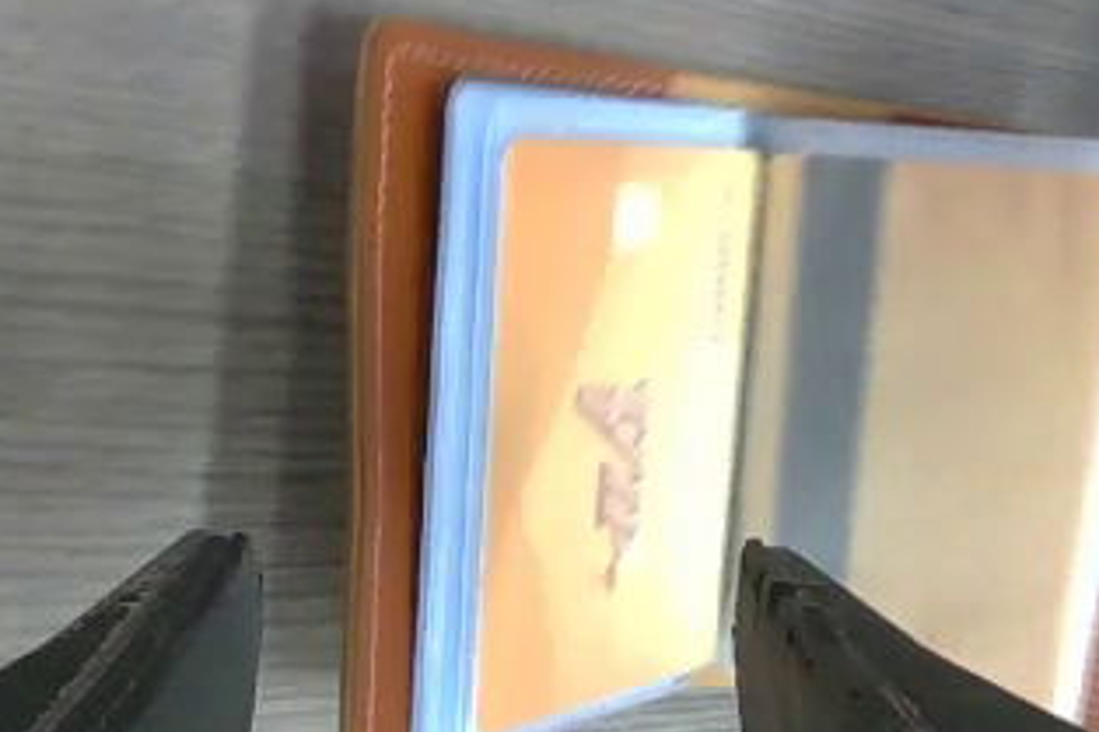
- Once the image is turned upside down by a half-turn rotation, is the tan credit card @ (628, 250) on the left or right of the leather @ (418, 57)?
- left
- After releasing the tan credit card @ (628, 250), which way in the camera image should the wrist move to get to the leather, left or right?
- left
